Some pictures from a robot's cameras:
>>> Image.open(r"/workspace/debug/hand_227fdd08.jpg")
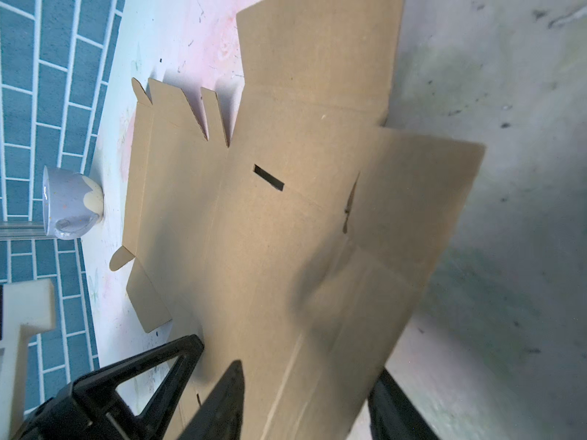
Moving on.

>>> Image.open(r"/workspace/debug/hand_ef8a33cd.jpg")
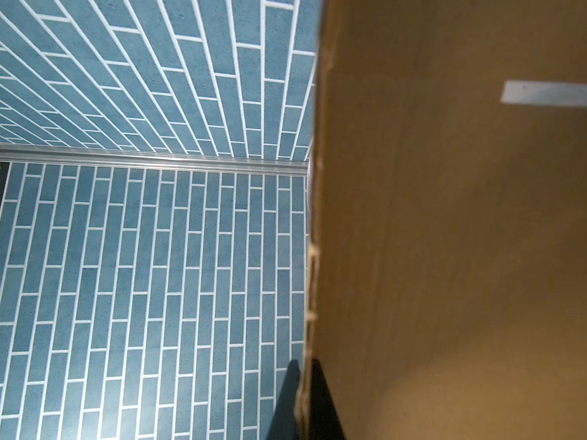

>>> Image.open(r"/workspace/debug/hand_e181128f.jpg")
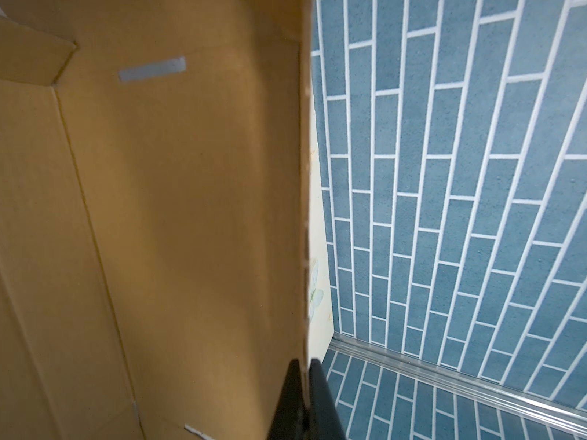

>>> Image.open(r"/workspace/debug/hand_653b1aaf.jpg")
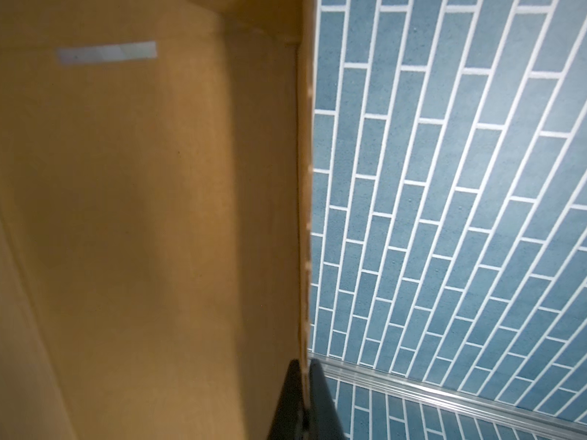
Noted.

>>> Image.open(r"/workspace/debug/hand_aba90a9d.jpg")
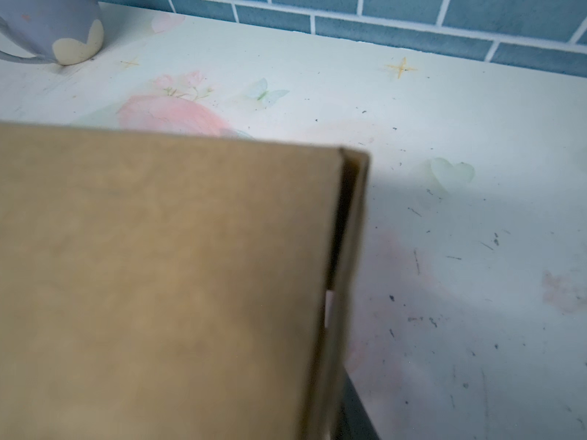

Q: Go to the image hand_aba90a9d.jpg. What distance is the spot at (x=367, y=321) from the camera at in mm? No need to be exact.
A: 154
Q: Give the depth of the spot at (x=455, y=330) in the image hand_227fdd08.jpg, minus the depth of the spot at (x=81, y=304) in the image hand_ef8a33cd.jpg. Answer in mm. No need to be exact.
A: -530
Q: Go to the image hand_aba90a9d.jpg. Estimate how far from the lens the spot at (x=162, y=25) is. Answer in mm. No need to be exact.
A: 376
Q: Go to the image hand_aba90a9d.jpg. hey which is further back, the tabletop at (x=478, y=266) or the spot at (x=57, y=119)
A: spot at (x=57, y=119)
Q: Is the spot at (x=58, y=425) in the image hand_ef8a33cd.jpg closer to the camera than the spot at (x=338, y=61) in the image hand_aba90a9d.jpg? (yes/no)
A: No.
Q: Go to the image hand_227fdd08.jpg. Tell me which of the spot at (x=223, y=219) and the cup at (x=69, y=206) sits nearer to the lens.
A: spot at (x=223, y=219)
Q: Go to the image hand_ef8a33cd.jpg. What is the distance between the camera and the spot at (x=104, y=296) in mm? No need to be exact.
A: 641
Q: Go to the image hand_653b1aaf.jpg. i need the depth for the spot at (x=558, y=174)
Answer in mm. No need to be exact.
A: 360
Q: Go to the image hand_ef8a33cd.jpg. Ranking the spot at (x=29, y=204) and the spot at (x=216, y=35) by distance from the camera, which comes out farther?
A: spot at (x=29, y=204)
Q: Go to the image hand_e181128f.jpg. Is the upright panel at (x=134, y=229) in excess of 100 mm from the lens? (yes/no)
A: Yes.
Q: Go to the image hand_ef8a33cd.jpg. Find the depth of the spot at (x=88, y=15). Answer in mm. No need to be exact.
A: 340
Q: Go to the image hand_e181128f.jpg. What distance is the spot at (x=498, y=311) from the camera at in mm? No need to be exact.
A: 453
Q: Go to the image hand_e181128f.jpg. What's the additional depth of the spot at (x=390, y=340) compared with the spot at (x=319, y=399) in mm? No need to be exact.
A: 554
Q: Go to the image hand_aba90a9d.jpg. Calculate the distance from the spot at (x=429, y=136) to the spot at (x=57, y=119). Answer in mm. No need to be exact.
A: 396
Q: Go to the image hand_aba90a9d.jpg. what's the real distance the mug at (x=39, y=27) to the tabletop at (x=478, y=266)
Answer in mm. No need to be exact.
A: 486
